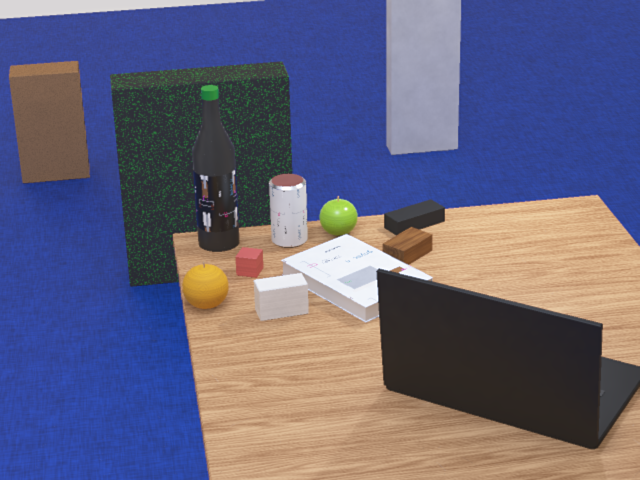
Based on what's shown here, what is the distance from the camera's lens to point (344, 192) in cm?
488.3

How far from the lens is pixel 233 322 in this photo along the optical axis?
230.0 centimetres

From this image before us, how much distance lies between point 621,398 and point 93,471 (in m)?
1.75

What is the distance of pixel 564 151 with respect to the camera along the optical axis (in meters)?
5.16

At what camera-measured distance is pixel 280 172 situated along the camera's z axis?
420.7 cm

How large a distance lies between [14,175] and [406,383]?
3279 millimetres

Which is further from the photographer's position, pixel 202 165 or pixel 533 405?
pixel 202 165

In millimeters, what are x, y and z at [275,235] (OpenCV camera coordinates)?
(-81, -8, 2533)

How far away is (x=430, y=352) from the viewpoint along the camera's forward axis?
6.632ft

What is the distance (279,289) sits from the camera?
2.28 metres

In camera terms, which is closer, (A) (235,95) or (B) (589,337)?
(B) (589,337)

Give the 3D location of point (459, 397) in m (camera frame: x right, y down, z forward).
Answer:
(0.204, 0.230, 2.037)

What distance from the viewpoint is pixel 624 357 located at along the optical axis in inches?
85.65

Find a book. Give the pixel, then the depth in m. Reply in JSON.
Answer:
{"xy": [347, 274], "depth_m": 2.379}

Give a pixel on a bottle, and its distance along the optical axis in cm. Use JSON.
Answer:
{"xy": [215, 179], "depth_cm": 246.4}

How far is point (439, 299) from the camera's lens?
6.436 feet

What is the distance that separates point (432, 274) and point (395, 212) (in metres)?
0.20

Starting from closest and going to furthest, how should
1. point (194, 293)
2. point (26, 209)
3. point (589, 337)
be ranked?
point (589, 337) → point (194, 293) → point (26, 209)

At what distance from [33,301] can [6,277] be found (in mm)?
195
